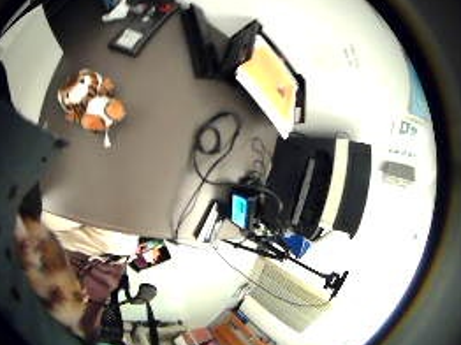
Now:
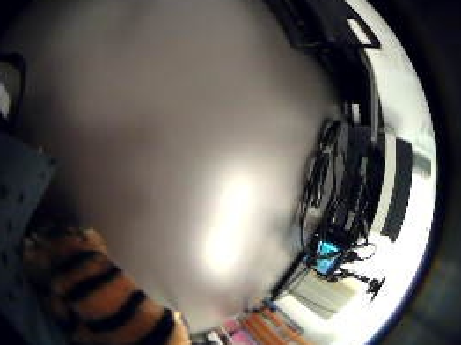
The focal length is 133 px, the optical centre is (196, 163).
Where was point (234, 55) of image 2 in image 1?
[166, 81]
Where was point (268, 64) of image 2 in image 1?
[181, 83]
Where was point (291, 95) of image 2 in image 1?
[192, 95]
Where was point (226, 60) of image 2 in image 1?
[161, 83]
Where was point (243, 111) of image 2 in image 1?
[164, 100]
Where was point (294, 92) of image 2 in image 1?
[195, 94]
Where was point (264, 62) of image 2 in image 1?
[179, 82]
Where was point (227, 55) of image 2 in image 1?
[163, 81]
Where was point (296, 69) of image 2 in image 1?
[202, 84]
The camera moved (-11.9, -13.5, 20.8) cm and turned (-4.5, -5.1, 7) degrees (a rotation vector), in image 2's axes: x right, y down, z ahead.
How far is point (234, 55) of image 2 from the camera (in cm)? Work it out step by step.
Same point in image 1: (166, 81)
Lens distortion: too large to triangulate
Depth ≈ 10.2 cm
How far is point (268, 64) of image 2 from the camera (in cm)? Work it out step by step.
Same point in image 1: (181, 83)
Lens distortion: too large to triangulate
Depth ≈ 11.0 cm
